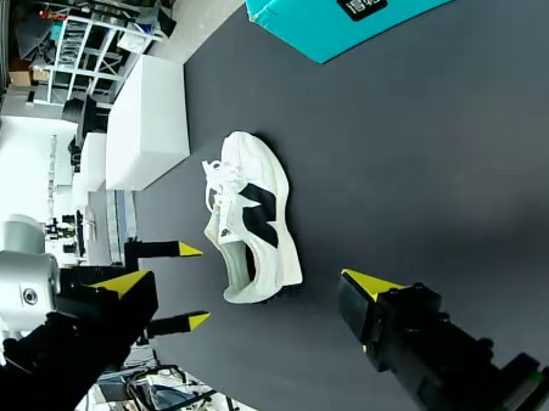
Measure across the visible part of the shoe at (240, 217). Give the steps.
True size ≈ 11.7 cm
Edge pixels: (210, 222), (284, 211)
Apparent size = √((284 - 210)² + (222 - 211)²) = 75 px
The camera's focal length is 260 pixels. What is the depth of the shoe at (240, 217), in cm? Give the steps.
Distance from the camera = focal length · true size / apparent size = 260 · 11.7 / 75 = 40.6 cm
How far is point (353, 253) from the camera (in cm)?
32.6
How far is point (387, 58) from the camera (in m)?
0.29
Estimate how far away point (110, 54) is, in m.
3.50
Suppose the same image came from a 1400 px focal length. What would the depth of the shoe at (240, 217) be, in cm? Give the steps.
Distance from the camera = focal length · true size / apparent size = 1400 · 11.7 / 75 = 218.4 cm
